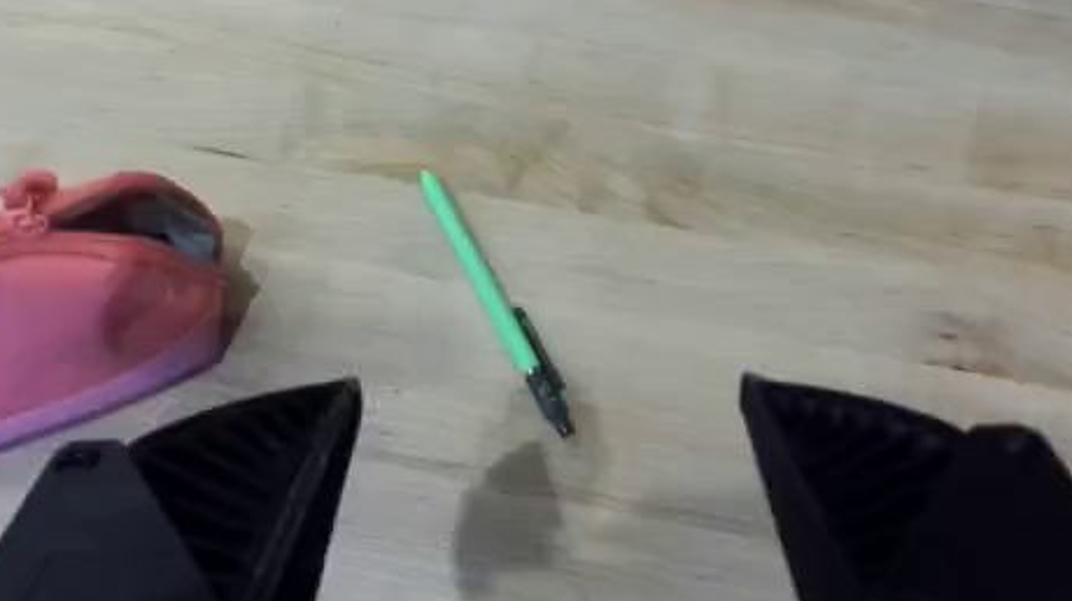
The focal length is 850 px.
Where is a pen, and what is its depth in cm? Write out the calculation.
Location: (490, 297)
Edge pixels: (428, 170), (571, 435)
Apparent span = √((571 - 428)² + (435 - 170)²) = 301 px
Physical span ≈ 14.5 cm
Depth = focal length × physical span / apparent span = 850 × 14.5 / 301 = 40.9 cm
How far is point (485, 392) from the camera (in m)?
0.40
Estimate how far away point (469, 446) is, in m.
0.39
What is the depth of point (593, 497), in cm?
38.1
